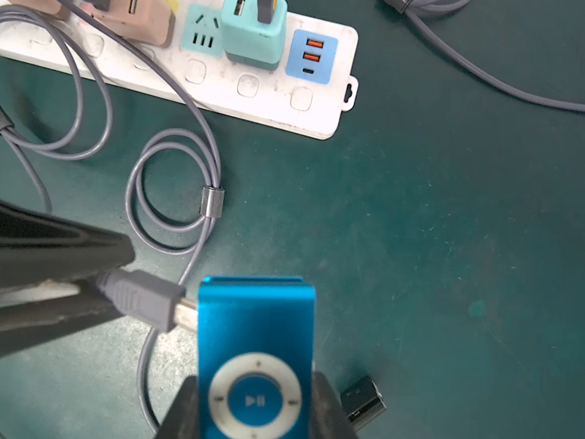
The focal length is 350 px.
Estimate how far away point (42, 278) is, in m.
0.083
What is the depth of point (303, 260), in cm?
28.8
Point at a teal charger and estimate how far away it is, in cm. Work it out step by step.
Pixel: (252, 38)
Edges: (220, 20), (285, 35)
Apparent span = sqrt((285 - 220)^2 + (35 - 20)^2) = 67 px
Physical span ≈ 4.2 cm
Depth = focal length * physical span / apparent span = 350 * 4.2 / 67 = 21.9 cm
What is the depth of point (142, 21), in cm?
22.9
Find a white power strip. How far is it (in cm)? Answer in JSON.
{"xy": [272, 98], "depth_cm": 26.6}
